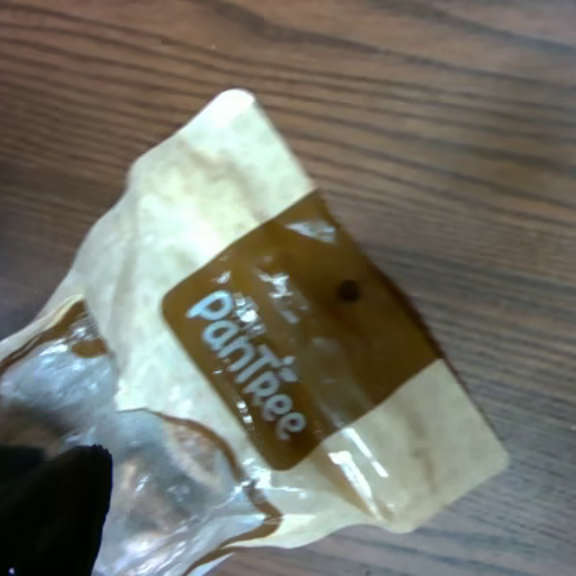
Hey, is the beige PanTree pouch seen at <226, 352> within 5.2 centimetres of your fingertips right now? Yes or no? No
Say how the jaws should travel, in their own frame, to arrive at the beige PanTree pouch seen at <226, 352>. Left 4.7 centimetres, then down 2.4 centimetres, then forward 8.0 centimetres
